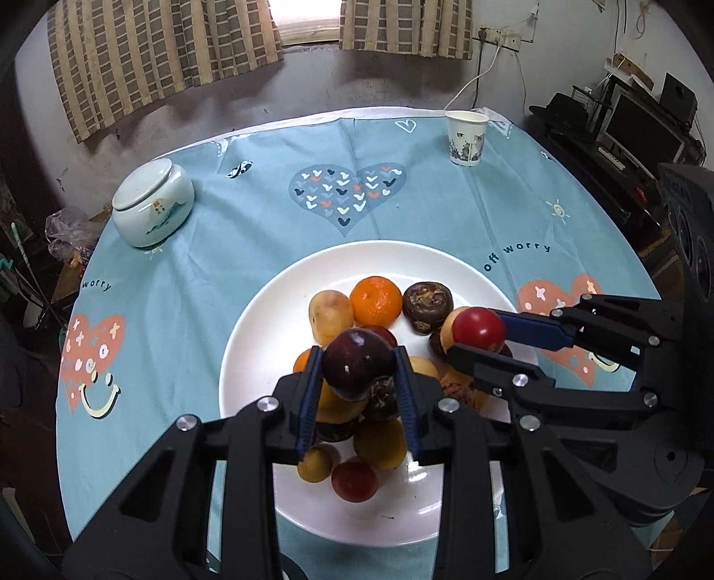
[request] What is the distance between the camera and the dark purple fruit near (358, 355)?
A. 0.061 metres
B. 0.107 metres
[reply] B
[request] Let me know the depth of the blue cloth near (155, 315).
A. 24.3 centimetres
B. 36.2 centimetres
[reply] A
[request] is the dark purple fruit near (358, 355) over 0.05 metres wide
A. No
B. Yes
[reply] A
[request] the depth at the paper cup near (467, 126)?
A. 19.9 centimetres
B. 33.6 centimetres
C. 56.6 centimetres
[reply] B
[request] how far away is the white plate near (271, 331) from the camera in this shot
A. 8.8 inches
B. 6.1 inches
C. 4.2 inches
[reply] A
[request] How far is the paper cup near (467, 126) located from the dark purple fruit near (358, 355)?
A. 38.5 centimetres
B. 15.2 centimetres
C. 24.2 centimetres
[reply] A
